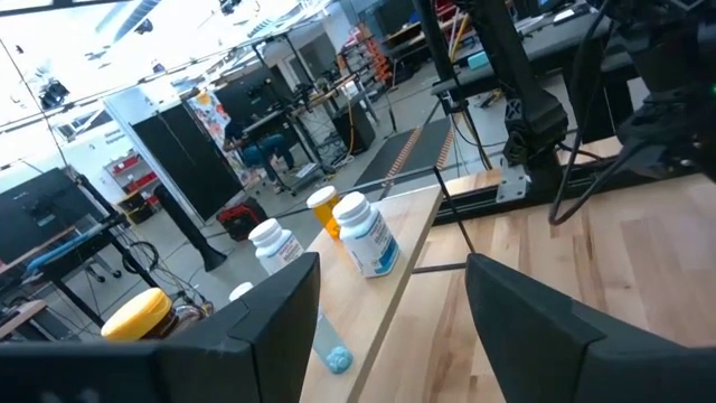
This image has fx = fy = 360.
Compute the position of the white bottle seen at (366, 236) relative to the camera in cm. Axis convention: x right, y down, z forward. (0.5, 3.2, 36.8)
